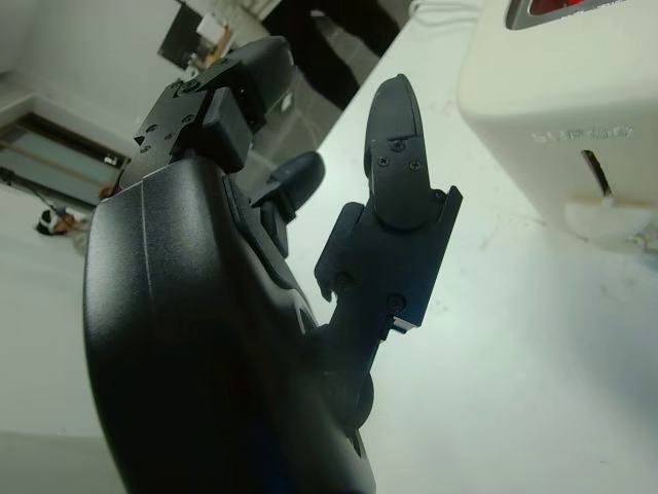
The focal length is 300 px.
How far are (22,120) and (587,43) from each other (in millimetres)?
3874

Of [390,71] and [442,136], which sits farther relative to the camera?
[390,71]

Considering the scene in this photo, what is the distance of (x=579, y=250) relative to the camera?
223 millimetres

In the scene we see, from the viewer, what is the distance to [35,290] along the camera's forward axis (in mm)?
1558

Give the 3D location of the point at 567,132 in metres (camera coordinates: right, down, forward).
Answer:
(0.102, -0.044, 0.125)

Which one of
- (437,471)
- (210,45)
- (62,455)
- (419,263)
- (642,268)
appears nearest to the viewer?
(419,263)

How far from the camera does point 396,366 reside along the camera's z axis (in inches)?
11.58

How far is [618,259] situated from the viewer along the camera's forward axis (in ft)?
0.671

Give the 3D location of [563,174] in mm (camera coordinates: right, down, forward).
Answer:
(123, -33, 153)

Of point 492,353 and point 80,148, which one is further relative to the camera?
point 80,148

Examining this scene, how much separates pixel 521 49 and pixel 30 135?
12.352 ft

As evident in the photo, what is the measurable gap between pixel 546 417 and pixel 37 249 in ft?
7.758

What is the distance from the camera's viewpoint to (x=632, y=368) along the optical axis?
7.17 inches

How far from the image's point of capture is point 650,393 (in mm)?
172

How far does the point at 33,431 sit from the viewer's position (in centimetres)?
109.4

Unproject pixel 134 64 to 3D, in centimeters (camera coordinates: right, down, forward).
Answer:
(-164.5, -154.2, 267.9)

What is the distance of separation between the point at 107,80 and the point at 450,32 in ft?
11.013

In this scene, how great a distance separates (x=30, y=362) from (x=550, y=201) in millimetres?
1863

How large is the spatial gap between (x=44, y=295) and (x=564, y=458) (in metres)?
2.105

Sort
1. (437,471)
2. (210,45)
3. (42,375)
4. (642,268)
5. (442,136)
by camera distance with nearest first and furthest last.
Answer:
(642,268) < (437,471) < (442,136) < (42,375) < (210,45)

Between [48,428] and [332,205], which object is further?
[48,428]

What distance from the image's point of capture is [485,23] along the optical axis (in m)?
0.160

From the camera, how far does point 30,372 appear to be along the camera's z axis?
1264 millimetres
